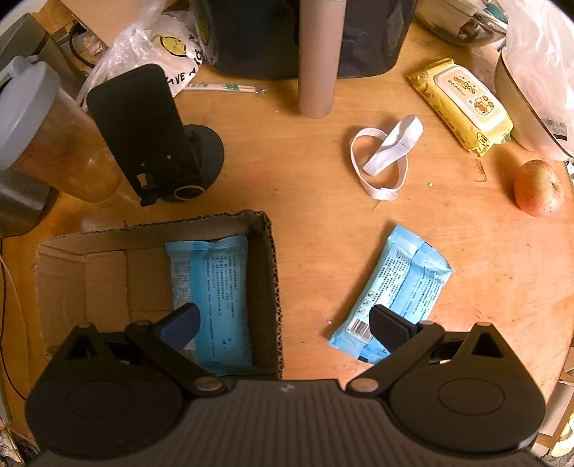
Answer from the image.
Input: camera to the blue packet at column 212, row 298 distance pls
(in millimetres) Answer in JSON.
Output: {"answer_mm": 210}
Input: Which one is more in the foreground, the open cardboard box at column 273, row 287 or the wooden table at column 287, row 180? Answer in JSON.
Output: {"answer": "open cardboard box"}
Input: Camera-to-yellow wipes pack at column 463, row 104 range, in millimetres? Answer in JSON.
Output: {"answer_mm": 233}
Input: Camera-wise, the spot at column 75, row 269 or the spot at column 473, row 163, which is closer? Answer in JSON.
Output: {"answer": "spot at column 75, row 269"}
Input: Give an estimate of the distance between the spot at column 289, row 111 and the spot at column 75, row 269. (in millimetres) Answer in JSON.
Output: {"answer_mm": 296}
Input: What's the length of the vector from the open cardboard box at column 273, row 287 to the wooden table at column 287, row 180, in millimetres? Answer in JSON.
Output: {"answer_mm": 128}
